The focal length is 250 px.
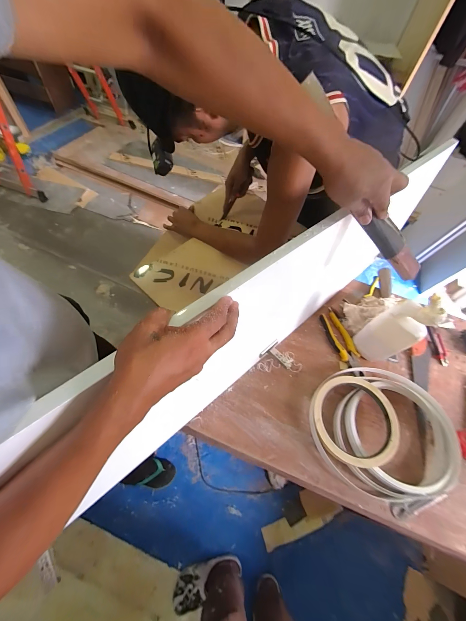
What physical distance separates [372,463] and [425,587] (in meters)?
1.117

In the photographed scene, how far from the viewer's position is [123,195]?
2.073 m

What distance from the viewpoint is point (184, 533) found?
1.048 meters

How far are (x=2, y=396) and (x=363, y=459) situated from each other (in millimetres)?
610

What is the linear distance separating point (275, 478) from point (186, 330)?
1195 millimetres

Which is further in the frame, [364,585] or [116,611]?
[364,585]

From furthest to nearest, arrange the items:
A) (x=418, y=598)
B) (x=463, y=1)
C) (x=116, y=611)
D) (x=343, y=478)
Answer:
1. (x=463, y=1)
2. (x=418, y=598)
3. (x=116, y=611)
4. (x=343, y=478)

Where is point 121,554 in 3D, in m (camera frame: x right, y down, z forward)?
(-0.438, 0.964, 0.987)

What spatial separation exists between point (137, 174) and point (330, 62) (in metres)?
2.097

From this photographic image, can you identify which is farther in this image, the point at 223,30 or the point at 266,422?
the point at 266,422

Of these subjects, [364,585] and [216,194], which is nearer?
[216,194]

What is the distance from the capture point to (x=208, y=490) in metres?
1.120

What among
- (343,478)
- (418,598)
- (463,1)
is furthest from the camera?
(463,1)

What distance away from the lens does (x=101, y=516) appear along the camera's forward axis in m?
1.016

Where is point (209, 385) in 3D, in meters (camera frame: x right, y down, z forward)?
(-0.055, 0.179, 0.592)

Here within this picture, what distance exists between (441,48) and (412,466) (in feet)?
7.370

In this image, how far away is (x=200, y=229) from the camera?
2.634ft

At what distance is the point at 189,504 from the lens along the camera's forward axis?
1090mm

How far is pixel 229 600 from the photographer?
0.714 m

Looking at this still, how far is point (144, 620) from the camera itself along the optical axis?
0.887 metres

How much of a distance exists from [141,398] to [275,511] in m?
1.234

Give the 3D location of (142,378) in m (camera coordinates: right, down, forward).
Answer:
(-0.085, 0.063, 0.232)

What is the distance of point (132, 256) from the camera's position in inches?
67.83
